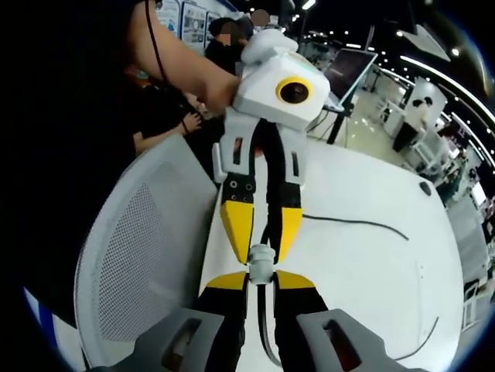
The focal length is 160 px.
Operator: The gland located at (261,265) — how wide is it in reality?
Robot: I'd put it at 0.8 inches.
